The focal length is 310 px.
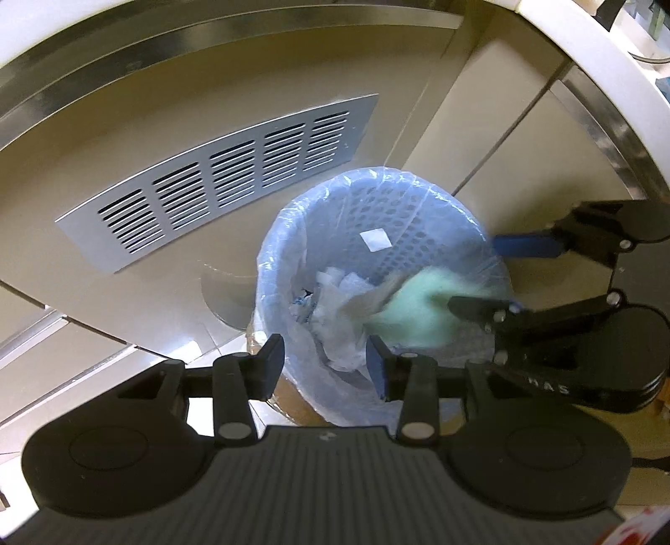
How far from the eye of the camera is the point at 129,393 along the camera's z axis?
0.231ft

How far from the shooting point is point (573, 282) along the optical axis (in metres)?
0.231

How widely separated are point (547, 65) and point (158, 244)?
13.03 inches

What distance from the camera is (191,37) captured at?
9.3 cm

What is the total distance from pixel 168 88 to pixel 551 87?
25.7cm

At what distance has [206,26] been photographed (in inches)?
3.63

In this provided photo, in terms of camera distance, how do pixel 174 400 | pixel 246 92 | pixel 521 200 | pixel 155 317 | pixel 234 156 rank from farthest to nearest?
pixel 155 317 → pixel 521 200 → pixel 234 156 → pixel 246 92 → pixel 174 400

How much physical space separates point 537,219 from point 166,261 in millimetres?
331

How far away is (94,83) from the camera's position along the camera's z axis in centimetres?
8.1

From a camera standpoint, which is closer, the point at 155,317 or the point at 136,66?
the point at 136,66

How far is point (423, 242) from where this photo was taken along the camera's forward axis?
360 millimetres

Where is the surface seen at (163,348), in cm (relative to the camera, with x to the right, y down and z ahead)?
(-24.1, 12.0, 40.7)

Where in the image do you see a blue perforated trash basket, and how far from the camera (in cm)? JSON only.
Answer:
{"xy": [377, 235], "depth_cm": 37.9}

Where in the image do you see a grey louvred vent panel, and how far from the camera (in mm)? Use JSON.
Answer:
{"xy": [218, 189], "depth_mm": 203}

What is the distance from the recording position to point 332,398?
0.233 meters

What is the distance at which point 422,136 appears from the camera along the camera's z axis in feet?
1.029

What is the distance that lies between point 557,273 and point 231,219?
11.96 inches

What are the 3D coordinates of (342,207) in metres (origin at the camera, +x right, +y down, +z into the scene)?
(0.015, -0.059, 0.314)
